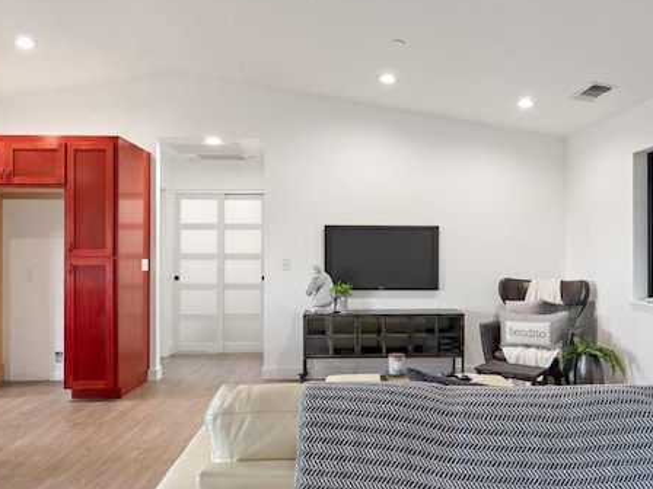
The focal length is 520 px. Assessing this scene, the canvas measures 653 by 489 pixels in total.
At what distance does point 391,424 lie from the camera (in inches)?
51.0

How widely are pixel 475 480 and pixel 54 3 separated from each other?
12.3 feet

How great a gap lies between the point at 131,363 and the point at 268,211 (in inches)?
71.6

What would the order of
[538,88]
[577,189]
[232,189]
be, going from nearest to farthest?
[538,88]
[577,189]
[232,189]

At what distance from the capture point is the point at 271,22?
11.4ft

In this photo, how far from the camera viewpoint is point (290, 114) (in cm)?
505

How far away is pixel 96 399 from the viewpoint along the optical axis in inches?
173

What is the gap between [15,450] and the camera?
332 cm

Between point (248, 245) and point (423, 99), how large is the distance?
292cm

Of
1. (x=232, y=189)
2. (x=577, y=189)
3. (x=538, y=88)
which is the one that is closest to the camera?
(x=538, y=88)

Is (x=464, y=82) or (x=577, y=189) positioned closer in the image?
(x=464, y=82)

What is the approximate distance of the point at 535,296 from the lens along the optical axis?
4.55 m

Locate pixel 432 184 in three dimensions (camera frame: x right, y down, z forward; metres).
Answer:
(1.05, -0.60, 5.07)

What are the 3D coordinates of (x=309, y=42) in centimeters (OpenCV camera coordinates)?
(-12, -145, 373)

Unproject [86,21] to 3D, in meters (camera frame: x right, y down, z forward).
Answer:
(-1.68, -1.58, 3.74)

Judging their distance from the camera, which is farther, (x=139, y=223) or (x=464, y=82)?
(x=139, y=223)

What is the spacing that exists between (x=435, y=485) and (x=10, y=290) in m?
4.90

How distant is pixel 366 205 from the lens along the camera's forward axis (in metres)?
5.05

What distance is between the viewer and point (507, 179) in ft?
16.6

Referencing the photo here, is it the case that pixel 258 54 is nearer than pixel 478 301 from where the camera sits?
Yes

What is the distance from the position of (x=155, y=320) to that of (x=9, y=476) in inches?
88.8

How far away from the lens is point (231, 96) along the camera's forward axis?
16.6 ft

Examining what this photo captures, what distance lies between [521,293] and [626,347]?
989 mm
